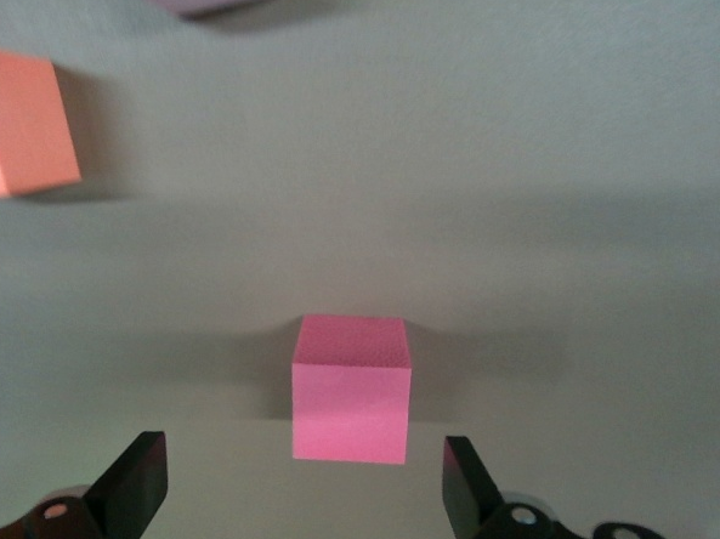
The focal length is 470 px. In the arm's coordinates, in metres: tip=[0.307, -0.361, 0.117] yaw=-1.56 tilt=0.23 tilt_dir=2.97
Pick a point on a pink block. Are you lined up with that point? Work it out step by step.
Pink block: at (352, 389)
Where the gripper would land: (320, 363)
Offset right in the picture ≈ 0.016 m
Offset up in the picture ≈ -0.012 m
Picture right, in the arm's axes = (cos(yaw), sin(yaw)) = (cos(-1.56), sin(-1.56)) = (0.011, -1.000)
Picture up, in the arm's axes = (-sin(yaw), cos(yaw)) = (1.000, 0.011)
Move = offset right · picture right + offset up · picture up = 0.016 · (0.011, -1.000) + (-0.012) · (1.000, 0.011) = (-0.012, -0.016) m
Goal = tip + move = (0.307, -0.361) + (-0.012, -0.016) = (0.295, -0.377) m
Distance to move = √((-0.012)² + (-0.016)²) = 0.02000 m
Lined up (within 0.02 m)? 0.02000 ≥ 0.02, so no
